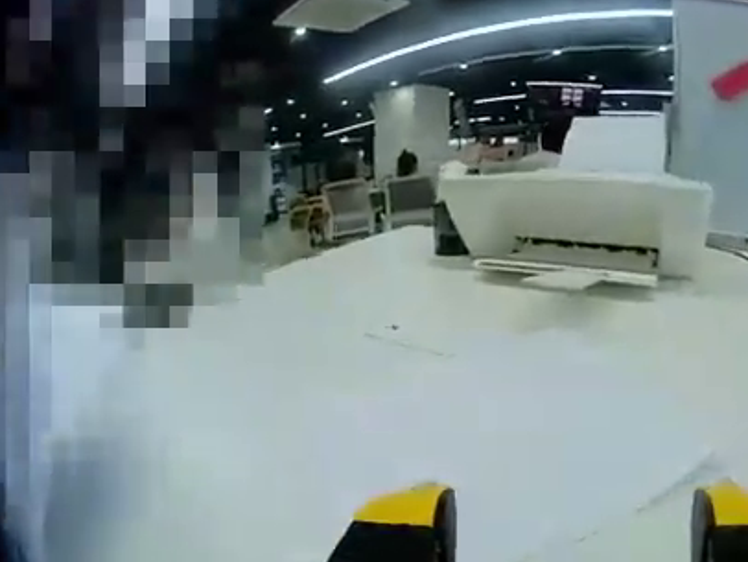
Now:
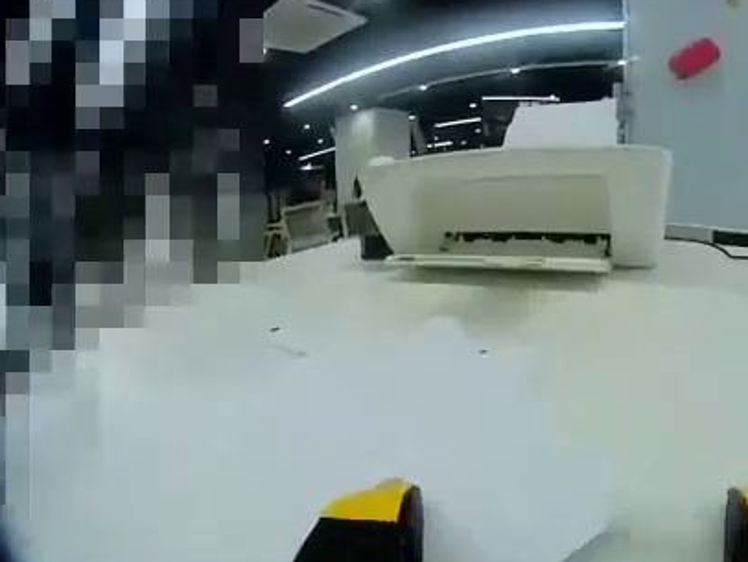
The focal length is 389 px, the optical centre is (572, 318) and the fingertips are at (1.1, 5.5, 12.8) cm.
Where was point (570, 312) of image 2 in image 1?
[622, 320]
